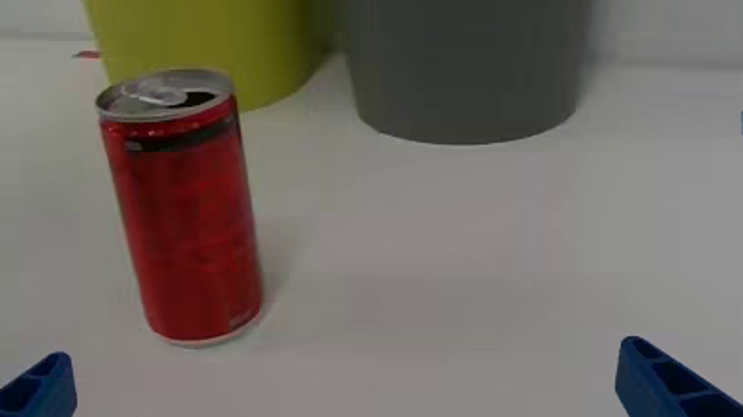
**How broad is the can at x=179, y=171? No need to be exact. Reply in plain English.**
5 cm, roughly.

**What does the can at x=179, y=171 measure lengthwise? No need to be exact. Reply in plain English.**
My estimate is 11 cm.

